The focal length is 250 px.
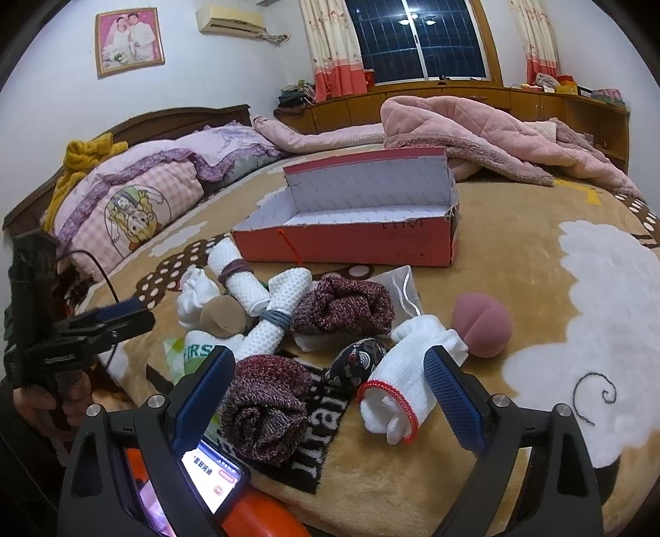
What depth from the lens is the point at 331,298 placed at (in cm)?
17.6

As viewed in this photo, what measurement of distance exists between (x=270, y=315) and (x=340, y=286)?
0.207ft

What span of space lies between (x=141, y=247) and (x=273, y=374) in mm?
824

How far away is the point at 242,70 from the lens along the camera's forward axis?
178.7cm

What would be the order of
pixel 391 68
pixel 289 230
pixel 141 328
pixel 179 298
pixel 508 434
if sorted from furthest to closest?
pixel 391 68, pixel 289 230, pixel 179 298, pixel 141 328, pixel 508 434

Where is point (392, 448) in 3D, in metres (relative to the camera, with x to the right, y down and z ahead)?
(0.035, 0.101, 0.113)

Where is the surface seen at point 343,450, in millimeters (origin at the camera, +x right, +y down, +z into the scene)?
(8, 105, 119)

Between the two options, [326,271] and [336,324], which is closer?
[336,324]

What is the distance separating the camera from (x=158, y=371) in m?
0.207

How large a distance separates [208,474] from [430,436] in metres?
0.146

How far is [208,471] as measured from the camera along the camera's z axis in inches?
4.50

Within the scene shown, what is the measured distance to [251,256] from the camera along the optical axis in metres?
0.338

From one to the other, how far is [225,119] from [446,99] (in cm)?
187.0

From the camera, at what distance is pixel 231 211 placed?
0.663 metres

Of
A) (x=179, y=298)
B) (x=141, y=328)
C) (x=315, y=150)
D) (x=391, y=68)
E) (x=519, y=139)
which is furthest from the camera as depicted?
(x=391, y=68)

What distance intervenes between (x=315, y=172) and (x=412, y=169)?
16.0 cm

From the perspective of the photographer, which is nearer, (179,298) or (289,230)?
(179,298)

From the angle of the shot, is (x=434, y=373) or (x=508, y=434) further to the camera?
(x=434, y=373)

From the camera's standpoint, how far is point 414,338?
131 millimetres

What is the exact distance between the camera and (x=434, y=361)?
101 millimetres

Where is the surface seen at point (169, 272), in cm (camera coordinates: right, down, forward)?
(-30.3, 0.5, 41.2)

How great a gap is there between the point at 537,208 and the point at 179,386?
1.423 ft

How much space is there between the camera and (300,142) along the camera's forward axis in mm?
1174
